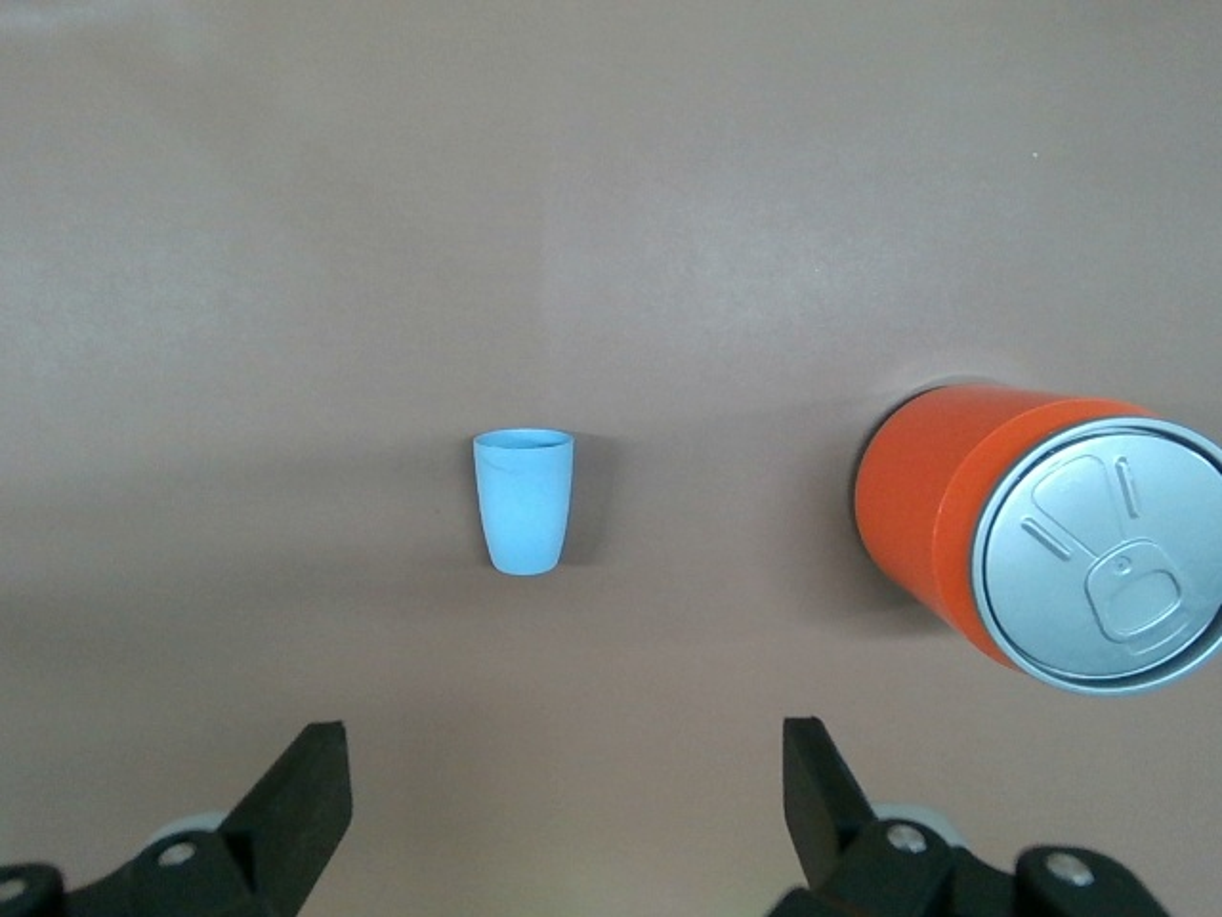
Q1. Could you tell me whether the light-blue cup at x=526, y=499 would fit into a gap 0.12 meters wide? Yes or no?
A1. Yes.

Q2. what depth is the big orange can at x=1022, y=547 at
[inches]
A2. ~16.4 inches.

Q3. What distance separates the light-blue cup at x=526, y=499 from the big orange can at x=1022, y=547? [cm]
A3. ~33.1 centimeters.

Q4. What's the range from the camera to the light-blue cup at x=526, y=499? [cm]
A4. ~55.9 centimeters.

